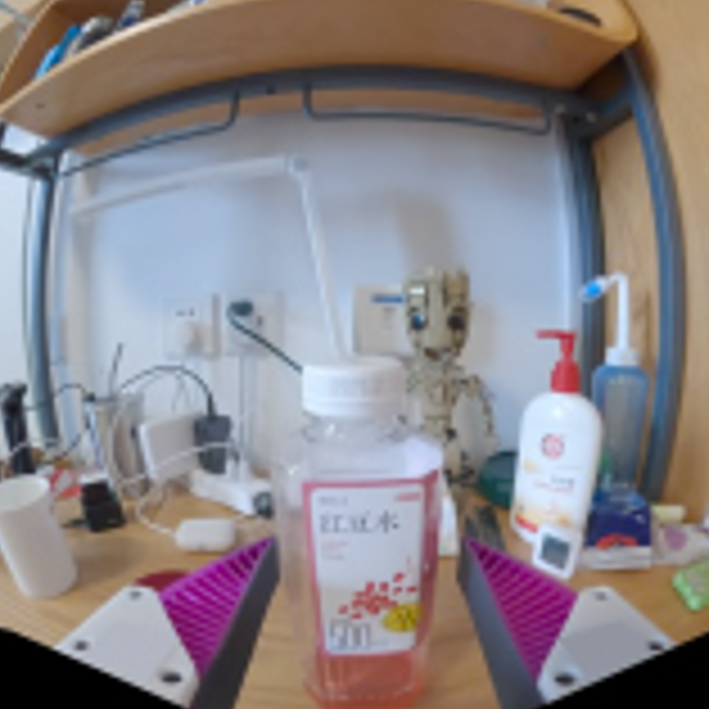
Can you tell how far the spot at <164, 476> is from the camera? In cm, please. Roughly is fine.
roughly 41 cm
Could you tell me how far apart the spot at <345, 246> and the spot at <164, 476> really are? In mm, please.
roughly 365 mm
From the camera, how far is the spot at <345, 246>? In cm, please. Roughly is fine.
roughly 51 cm
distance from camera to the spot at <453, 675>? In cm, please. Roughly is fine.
roughly 17 cm
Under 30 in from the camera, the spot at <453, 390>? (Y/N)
Y
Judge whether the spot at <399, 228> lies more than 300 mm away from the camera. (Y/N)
Y
